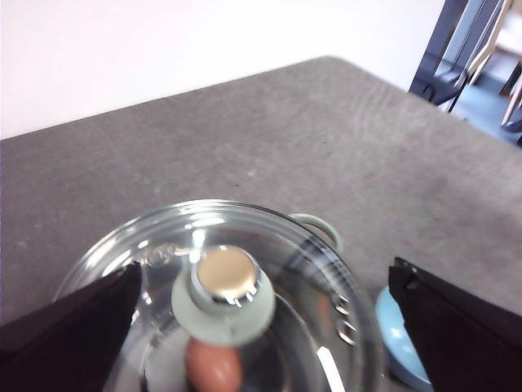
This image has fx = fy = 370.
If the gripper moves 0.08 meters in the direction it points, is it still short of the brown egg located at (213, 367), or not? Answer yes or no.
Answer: yes
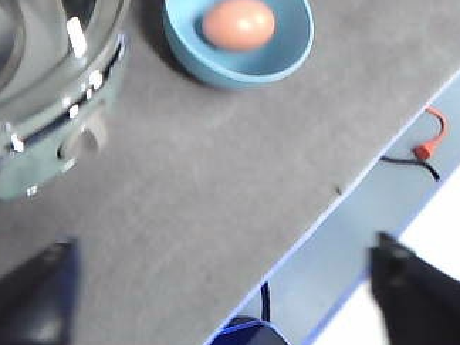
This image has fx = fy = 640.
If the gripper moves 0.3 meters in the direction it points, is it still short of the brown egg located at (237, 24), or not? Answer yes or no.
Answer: yes
